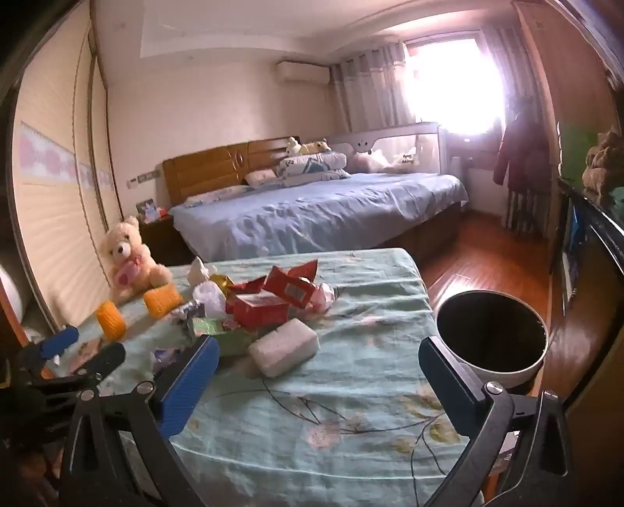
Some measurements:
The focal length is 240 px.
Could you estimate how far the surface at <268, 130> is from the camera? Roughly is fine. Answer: 269 centimetres.
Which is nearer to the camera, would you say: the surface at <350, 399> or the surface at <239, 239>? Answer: The surface at <350, 399>.
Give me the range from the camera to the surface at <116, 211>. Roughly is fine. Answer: 171 centimetres.
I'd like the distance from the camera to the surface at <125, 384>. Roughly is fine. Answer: 24 centimetres.
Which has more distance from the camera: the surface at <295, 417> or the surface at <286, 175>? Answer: The surface at <286, 175>.
